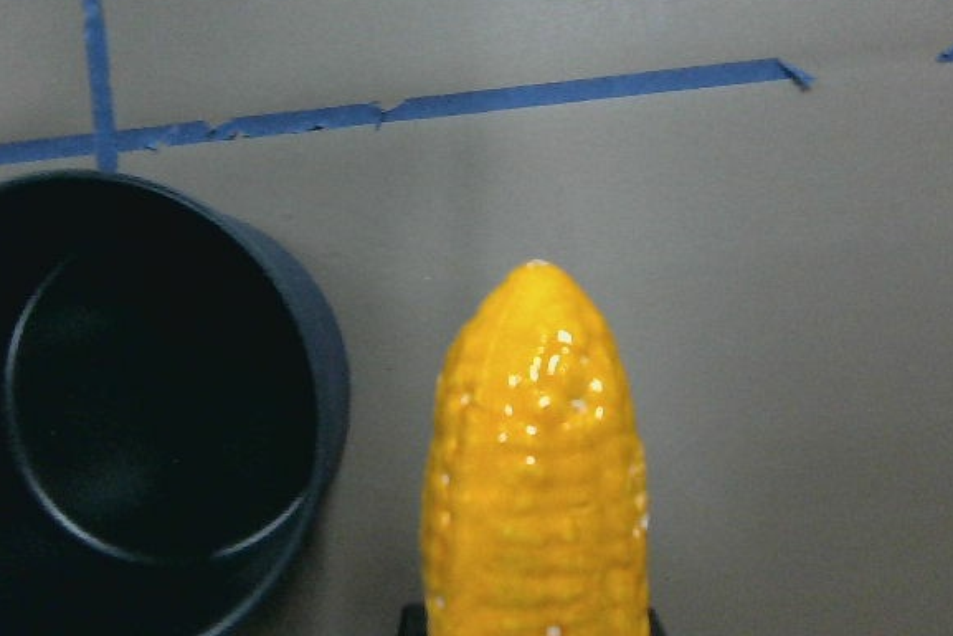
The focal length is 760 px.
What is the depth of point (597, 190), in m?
0.347
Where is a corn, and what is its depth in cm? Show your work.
Position in the image: (540, 471)
Edge pixels: (430, 447), (643, 447)
Size in pixels = 643 − 430 = 213 px
True size ≈ 5.1 cm
Distance = focal length × true size ÷ size in pixels = 760 × 5.1 ÷ 213 = 18.2 cm
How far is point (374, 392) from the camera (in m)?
0.346
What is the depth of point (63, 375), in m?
0.349
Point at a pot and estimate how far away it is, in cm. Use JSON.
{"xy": [113, 405], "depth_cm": 34.8}
